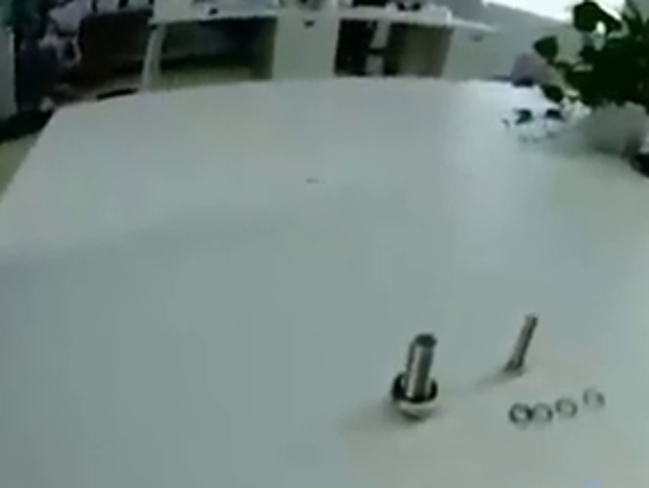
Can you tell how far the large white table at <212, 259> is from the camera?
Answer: approximately 0.498 meters
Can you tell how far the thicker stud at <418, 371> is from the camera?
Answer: approximately 0.312 meters
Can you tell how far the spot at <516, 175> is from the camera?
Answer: approximately 0.733 meters
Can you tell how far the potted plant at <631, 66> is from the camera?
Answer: approximately 0.784 meters
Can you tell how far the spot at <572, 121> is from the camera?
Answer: approximately 0.984 meters
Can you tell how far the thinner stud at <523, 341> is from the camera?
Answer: approximately 0.350 meters
